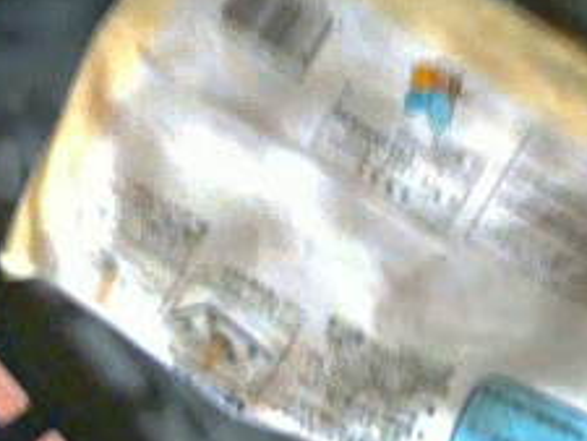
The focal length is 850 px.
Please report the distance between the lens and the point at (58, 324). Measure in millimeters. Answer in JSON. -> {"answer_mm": 253}
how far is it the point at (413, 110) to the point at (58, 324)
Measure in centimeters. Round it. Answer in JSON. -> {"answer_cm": 12}
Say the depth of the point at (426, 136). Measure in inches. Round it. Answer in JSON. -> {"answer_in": 8}
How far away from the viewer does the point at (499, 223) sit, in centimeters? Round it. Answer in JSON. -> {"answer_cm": 21}
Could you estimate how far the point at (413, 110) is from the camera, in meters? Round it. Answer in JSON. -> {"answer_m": 0.21}
